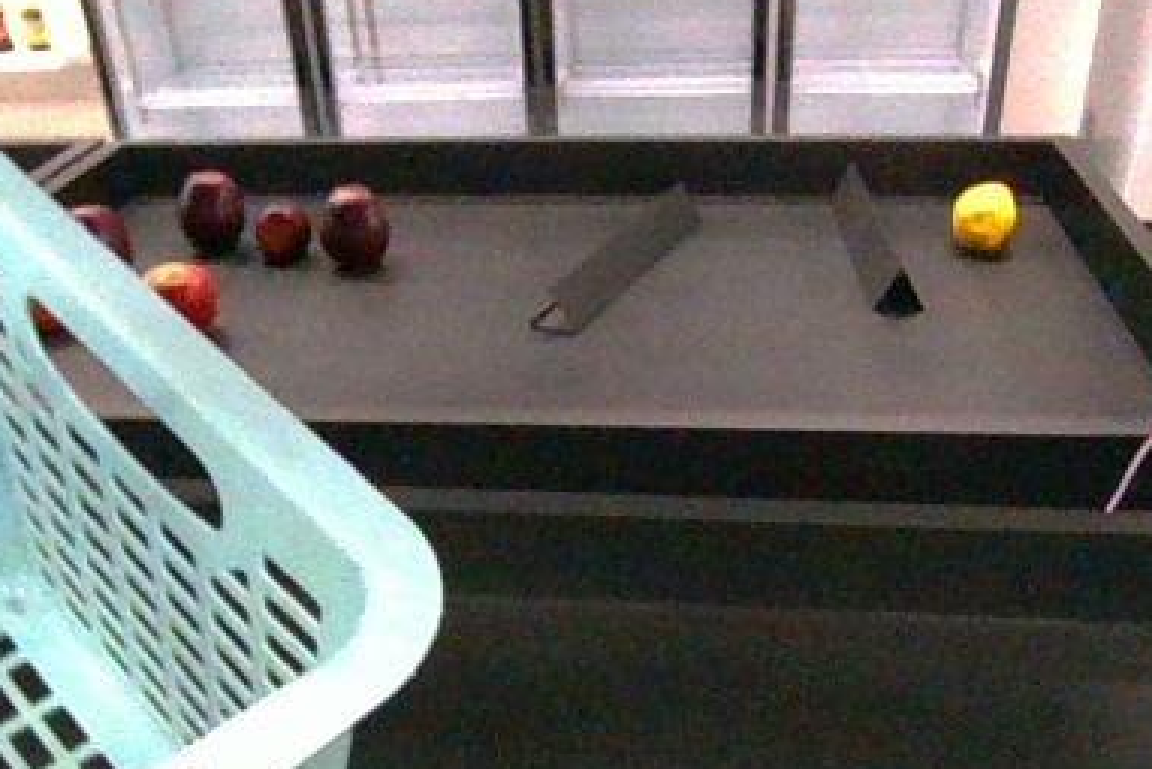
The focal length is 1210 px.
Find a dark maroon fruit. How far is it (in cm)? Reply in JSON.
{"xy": [215, 200], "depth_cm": 131.6}
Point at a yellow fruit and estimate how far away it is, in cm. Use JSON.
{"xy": [984, 209], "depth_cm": 124.7}
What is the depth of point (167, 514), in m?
0.367
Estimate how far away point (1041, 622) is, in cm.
76.5
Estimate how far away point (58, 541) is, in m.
0.470
